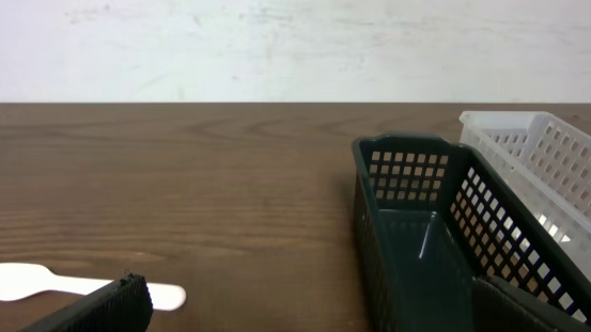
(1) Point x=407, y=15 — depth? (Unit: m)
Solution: 0.573 metres
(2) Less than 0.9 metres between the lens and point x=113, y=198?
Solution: Yes
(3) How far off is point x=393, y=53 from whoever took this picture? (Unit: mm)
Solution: 607 millimetres
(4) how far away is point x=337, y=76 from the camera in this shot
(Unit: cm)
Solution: 61.2 centimetres
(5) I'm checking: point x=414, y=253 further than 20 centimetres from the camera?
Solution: Yes
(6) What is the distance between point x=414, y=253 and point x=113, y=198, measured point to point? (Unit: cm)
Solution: 31.8 centimetres
